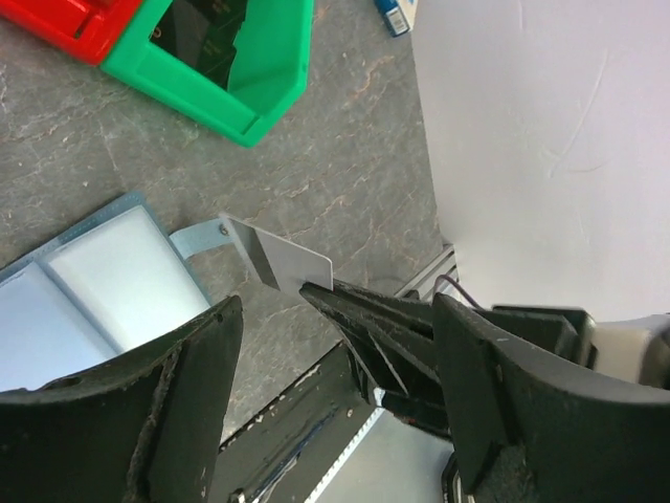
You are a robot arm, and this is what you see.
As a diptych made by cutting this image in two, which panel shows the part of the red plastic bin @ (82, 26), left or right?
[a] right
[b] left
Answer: b
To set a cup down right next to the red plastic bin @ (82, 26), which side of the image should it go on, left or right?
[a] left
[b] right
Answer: a
